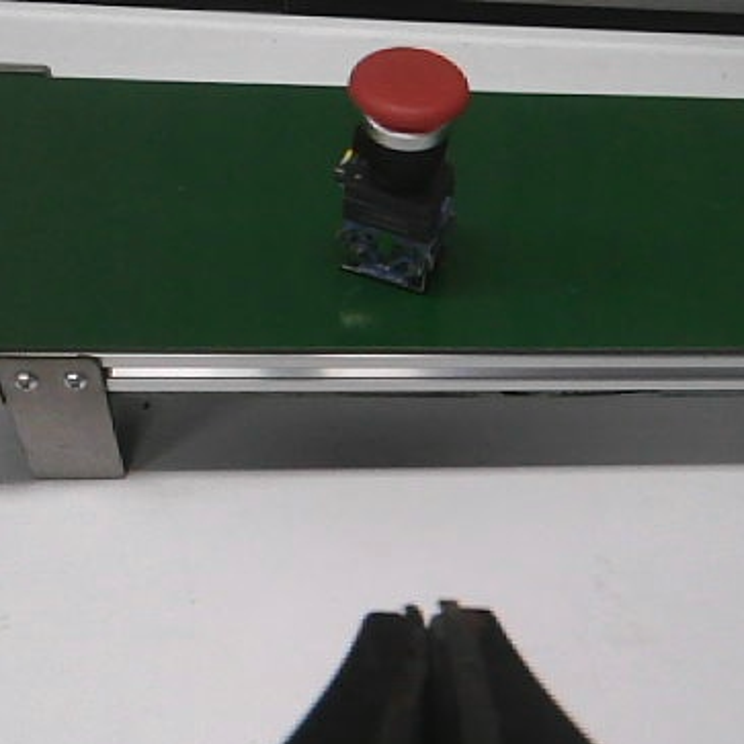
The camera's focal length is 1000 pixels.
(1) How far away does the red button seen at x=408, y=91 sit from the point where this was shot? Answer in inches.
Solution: 12.2 in from the camera.
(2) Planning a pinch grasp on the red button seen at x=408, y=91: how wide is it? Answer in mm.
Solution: Something like 36 mm.
